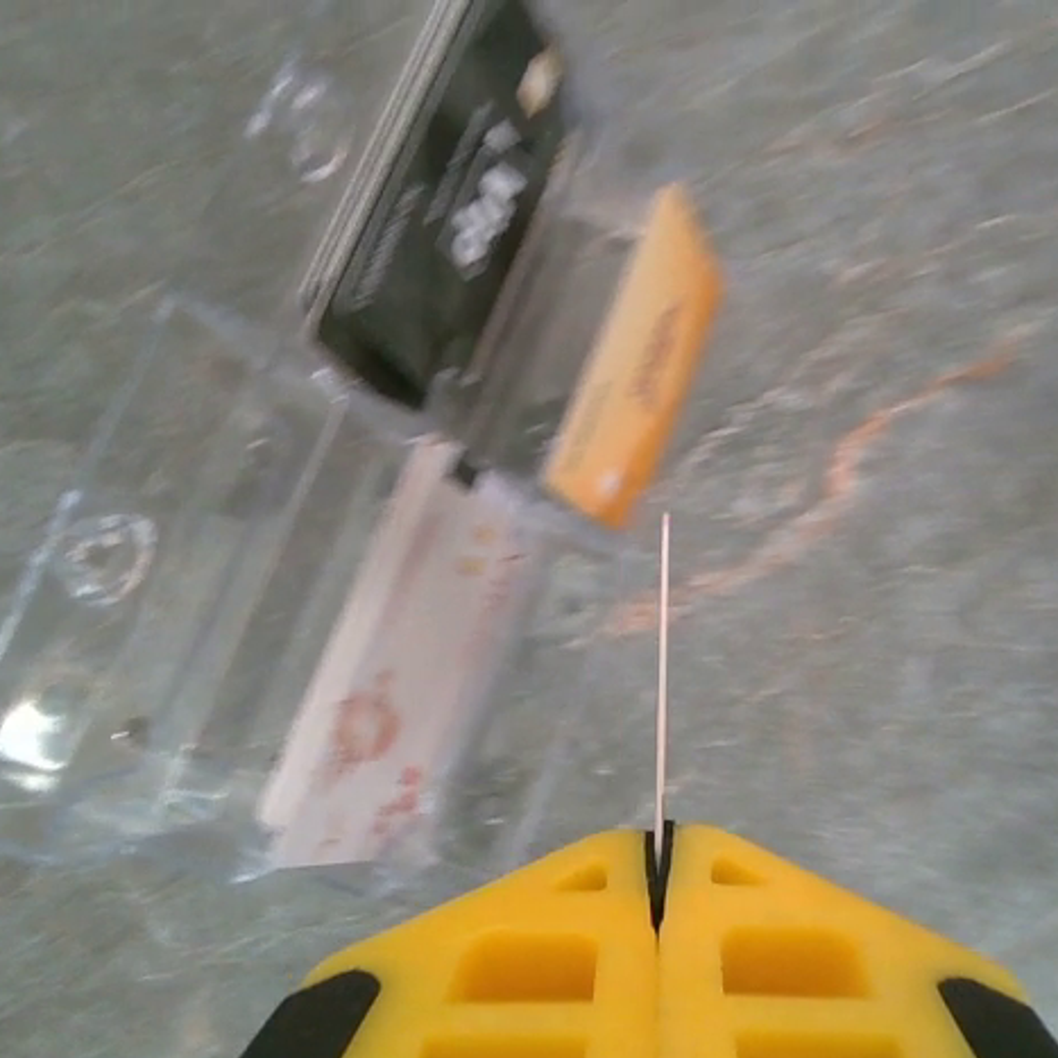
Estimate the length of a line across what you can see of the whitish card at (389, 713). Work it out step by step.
True size ≈ 9.2 cm
Opposite edges: (323, 864), (494, 476)
Apparent size = √((494 − 323)² + (864 − 476)²) = 424 px
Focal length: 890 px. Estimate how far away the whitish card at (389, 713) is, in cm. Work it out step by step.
Depth = focal length × true size / apparent size = 890 × 9.2 / 424 = 19.3 cm
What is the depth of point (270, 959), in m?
0.237
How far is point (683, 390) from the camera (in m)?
0.272
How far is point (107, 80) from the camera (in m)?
0.266
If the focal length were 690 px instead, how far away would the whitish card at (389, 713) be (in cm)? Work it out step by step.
Depth = focal length × true size / apparent size = 690 × 9.2 / 424 = 15.0 cm
